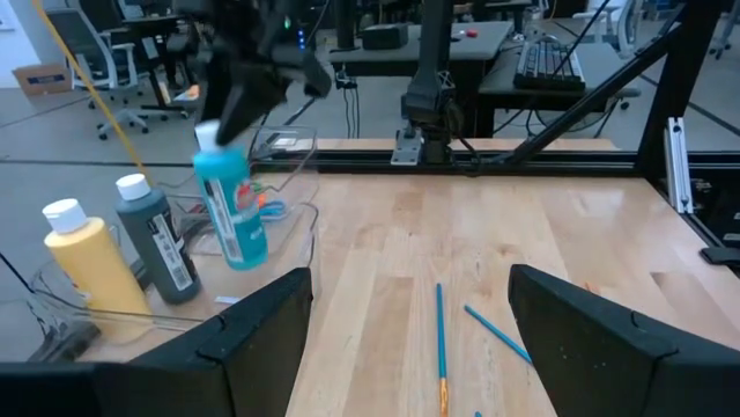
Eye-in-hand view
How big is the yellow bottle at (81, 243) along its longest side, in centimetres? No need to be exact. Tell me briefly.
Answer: The object referred to as the yellow bottle at (81, 243) is roughly 13 centimetres long.
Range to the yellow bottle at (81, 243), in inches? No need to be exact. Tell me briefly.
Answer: The yellow bottle at (81, 243) is at a depth of 14 inches.
